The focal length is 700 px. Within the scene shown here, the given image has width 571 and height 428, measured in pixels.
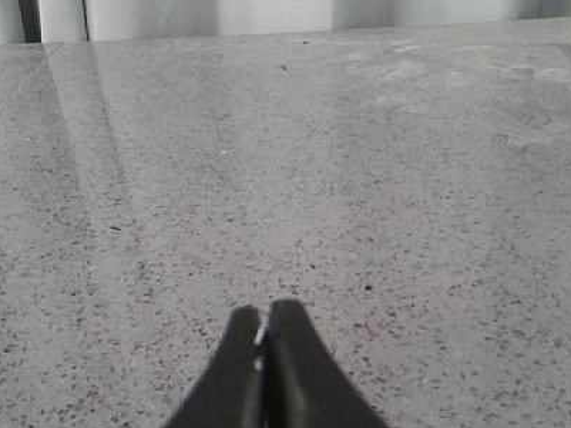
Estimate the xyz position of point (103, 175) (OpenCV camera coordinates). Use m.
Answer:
(-0.101, -0.021, 0.384)

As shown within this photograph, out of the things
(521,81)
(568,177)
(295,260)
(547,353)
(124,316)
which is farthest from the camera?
(521,81)

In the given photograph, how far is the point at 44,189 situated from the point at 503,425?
259 mm

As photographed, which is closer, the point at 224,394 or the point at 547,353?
the point at 224,394

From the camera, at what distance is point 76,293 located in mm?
286

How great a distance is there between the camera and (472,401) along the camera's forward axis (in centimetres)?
22.8

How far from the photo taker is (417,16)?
654mm

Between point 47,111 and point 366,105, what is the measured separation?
22.0 centimetres

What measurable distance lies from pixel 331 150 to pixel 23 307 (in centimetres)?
19.5

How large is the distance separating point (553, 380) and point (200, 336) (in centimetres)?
12.0

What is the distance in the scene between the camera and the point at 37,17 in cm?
65.1

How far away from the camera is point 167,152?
0.408m

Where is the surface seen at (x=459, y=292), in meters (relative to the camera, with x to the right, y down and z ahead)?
(0.068, 0.030, 0.279)

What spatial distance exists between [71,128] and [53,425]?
26.3cm

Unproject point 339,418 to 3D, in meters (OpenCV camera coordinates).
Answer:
(0.006, 0.023, 0.080)

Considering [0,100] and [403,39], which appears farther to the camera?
[403,39]

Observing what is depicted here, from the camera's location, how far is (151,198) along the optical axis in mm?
358

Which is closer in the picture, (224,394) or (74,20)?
(224,394)

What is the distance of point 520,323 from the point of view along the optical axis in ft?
0.856

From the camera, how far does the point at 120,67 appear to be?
564mm

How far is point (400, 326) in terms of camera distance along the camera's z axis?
0.858ft

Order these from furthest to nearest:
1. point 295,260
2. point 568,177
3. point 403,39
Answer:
point 403,39
point 568,177
point 295,260

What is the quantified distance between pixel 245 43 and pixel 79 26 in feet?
0.528
